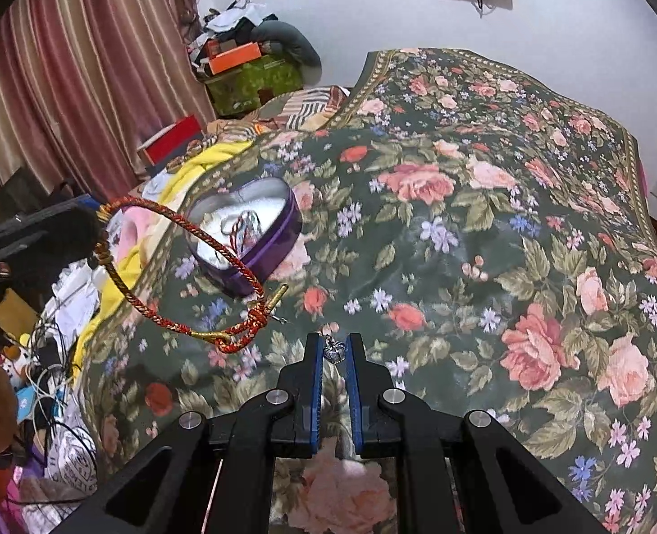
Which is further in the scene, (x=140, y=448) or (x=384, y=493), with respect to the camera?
(x=140, y=448)

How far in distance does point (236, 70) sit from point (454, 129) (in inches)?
52.39

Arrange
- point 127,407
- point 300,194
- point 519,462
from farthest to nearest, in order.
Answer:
point 300,194 → point 127,407 → point 519,462

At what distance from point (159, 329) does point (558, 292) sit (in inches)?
11.54

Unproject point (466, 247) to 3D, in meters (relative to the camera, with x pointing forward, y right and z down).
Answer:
(0.172, 0.093, -0.014)

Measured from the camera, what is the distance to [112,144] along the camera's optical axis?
112.1cm

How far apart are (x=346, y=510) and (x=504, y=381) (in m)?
0.11

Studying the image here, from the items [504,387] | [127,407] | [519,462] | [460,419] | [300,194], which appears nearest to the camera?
[519,462]

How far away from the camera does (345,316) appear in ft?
0.58

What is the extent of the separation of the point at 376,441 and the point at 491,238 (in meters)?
0.16

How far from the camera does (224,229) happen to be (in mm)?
218

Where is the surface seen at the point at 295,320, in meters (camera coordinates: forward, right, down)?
(0.181, -0.022, 0.035)

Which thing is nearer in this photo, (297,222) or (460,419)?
(460,419)

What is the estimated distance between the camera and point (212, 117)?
1502mm

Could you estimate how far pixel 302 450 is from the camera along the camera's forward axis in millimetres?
64

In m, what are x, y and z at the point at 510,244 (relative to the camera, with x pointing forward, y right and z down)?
(0.165, 0.128, -0.017)

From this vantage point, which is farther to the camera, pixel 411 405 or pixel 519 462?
pixel 411 405

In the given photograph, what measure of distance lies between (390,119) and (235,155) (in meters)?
0.29

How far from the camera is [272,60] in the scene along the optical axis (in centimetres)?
124.1

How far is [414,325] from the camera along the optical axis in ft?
0.55

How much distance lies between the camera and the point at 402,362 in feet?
0.50

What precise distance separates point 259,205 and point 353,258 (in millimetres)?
90

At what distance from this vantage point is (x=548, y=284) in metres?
0.14
